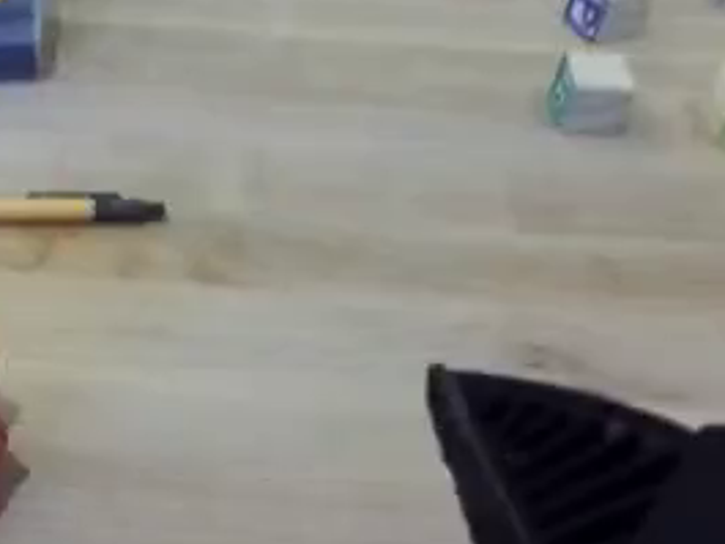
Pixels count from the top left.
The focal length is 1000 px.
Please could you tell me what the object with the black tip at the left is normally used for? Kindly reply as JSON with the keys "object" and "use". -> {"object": "pen", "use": "writing or drawing"}
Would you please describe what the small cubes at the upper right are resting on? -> The small cubes are resting on a light wooden surface.
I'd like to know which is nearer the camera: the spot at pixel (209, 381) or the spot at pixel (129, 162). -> The spot at pixel (209, 381)
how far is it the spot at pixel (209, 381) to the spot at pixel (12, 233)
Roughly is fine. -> About 12 cm
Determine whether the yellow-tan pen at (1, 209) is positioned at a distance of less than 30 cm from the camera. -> No
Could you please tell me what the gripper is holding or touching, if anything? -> The gripper does not appear to be holding anything.
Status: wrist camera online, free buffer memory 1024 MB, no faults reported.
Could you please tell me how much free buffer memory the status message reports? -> The status message reports 1024 MB of free buffer memory.
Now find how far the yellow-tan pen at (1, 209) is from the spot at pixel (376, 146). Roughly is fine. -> About 19 cm
